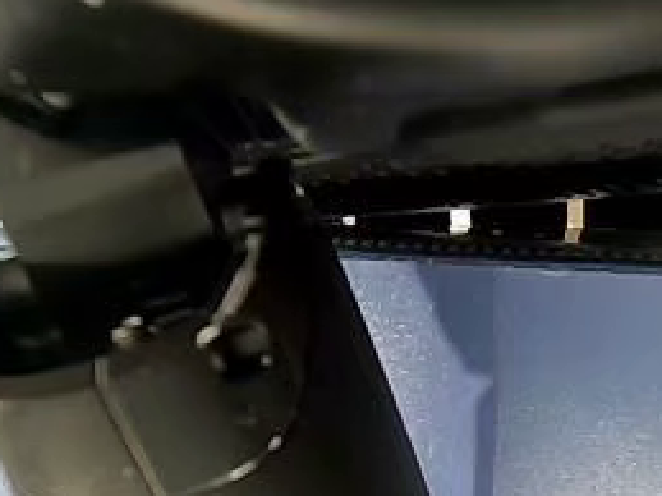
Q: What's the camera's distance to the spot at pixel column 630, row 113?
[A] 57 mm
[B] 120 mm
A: A
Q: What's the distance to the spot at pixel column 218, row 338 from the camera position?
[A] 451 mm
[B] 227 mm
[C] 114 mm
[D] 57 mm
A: D
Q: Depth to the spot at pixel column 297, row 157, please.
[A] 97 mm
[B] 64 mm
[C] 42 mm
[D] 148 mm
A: B
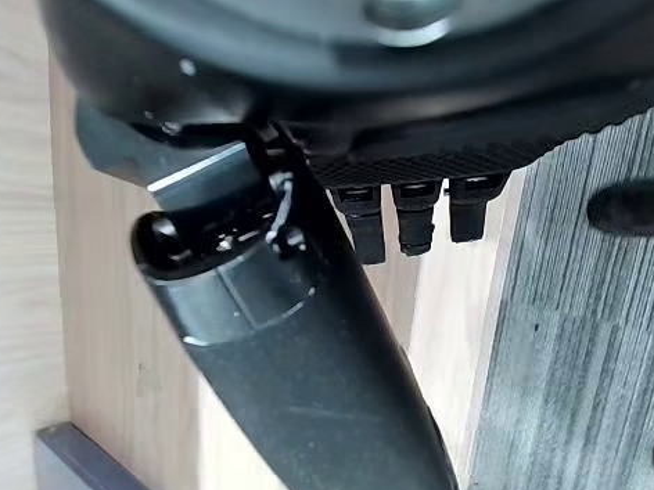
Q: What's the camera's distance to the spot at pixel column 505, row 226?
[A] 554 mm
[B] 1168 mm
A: A
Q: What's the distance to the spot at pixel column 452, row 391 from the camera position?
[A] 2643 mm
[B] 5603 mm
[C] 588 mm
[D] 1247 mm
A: C
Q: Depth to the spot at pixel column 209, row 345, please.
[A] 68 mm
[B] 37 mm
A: A
